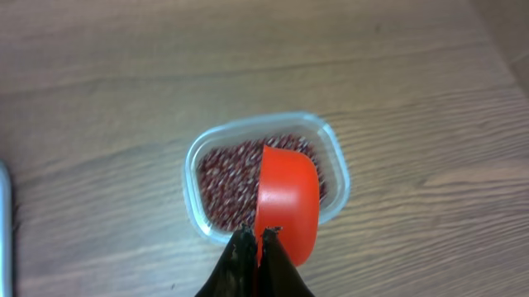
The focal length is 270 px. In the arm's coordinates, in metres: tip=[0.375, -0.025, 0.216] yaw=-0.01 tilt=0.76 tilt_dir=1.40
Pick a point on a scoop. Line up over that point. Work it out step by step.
Scoop: pixel (289, 185)
Spot straight below the gripper: (233, 239)
Gap right in the picture: about 0.015 m
Gap up in the picture: about 0.024 m
Picture right, in the arm's axes = (cos(yaw), sin(yaw)) = (cos(-0.01), sin(-0.01)) = (1.000, -0.010)
Picture up, in the arm's axes = (-sin(yaw), cos(yaw)) = (0.010, 1.000)
Move = gap right * picture right + gap up * picture up = 0.015 * (1.000, -0.010) + 0.024 * (0.010, 1.000) = (0.015, 0.024) m
Target = tip + move = (0.375, -0.025) + (0.015, 0.024) = (0.390, -0.001) m
Distance to move = sqrt(0.015^2 + 0.024^2) = 0.028 m
Lined up before the move (within 0.02 m)? 0.028 >= 0.02, so no
